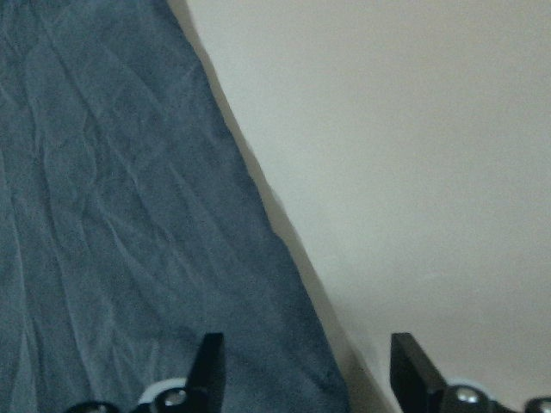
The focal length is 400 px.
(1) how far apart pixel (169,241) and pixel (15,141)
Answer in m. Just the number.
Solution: 0.138
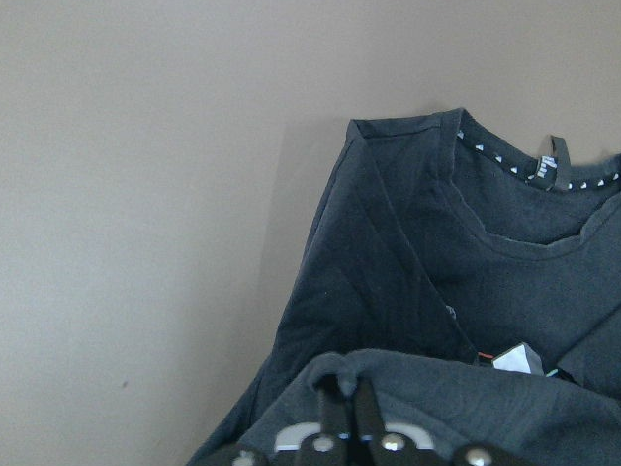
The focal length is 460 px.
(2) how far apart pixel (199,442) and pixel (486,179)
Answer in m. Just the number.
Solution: 0.274
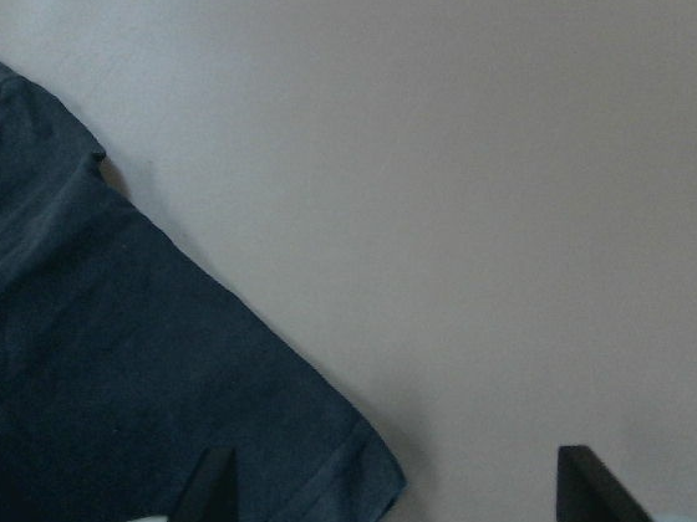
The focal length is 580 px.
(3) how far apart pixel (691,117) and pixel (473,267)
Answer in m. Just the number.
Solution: 0.104
